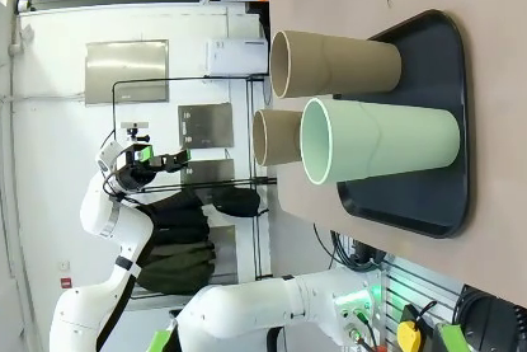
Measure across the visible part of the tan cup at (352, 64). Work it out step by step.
True size ≈ 17.1 cm
Edges: (269, 64), (400, 64)
Size in the image = 400 - 269 = 131 px
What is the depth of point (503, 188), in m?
0.422
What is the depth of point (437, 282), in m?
0.785
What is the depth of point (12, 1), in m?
3.395
